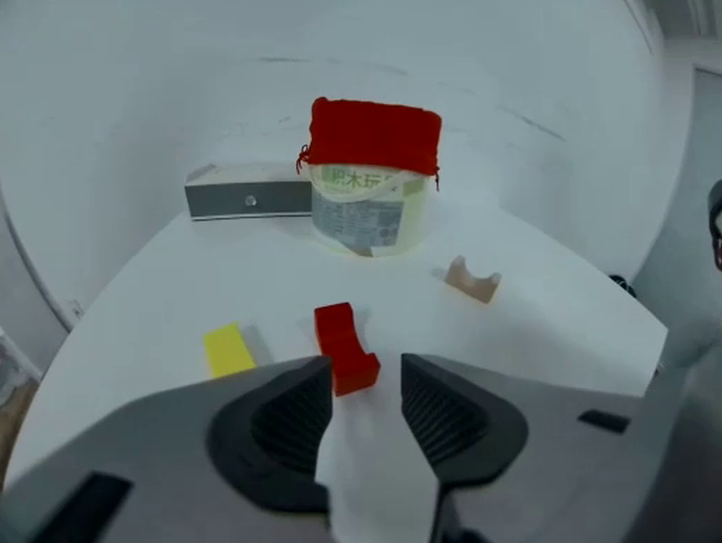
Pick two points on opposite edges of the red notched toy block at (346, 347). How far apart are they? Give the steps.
True span ≈ 6.5 cm
Endpoints: (332, 305), (361, 389)
Apparent span = sqrt((361 - 332)^2 + (389 - 305)^2) = 89 px
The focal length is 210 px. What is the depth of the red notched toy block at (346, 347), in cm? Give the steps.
Distance = focal length * true span / apparent span = 210 * 6.5 / 89 = 15.3 cm
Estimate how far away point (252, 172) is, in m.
0.37
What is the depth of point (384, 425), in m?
0.12
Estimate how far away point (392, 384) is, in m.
0.14
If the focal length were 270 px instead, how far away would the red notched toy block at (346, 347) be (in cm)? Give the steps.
Distance = focal length * true span / apparent span = 270 * 6.5 / 89 = 19.7 cm
